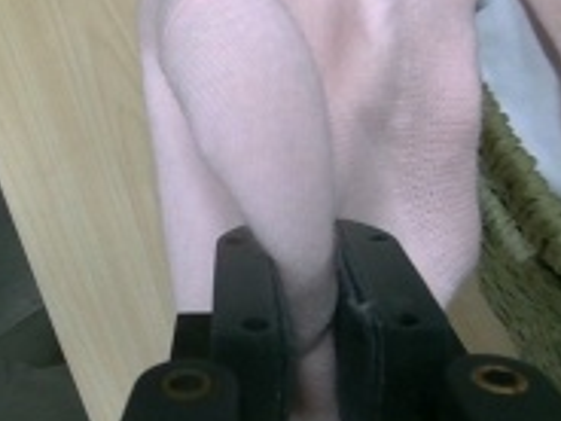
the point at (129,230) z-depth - 29.3 cm
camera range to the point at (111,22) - 31.0 cm
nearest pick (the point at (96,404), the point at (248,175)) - the point at (248,175)
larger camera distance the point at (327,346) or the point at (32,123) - the point at (32,123)
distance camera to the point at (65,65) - 31.2 cm
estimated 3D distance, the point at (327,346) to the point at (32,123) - 24.8 cm
